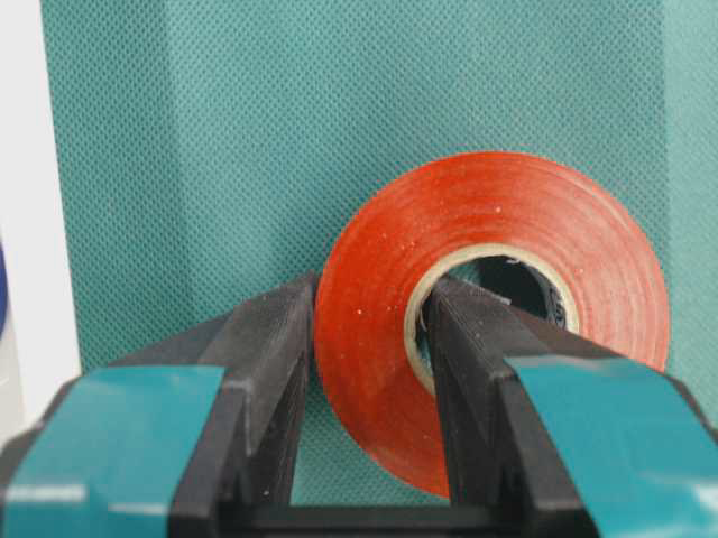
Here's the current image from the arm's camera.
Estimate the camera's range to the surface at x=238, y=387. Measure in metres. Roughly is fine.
Somewhere near 0.09 metres.
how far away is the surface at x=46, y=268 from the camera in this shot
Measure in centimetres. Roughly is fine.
Somewhere near 13 centimetres.
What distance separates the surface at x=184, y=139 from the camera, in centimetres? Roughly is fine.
17 centimetres or so.
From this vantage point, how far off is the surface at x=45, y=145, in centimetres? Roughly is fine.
13 centimetres from the camera.
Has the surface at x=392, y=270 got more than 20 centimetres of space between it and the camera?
No
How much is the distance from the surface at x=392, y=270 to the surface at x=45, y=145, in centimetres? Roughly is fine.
Somewhere around 7 centimetres.
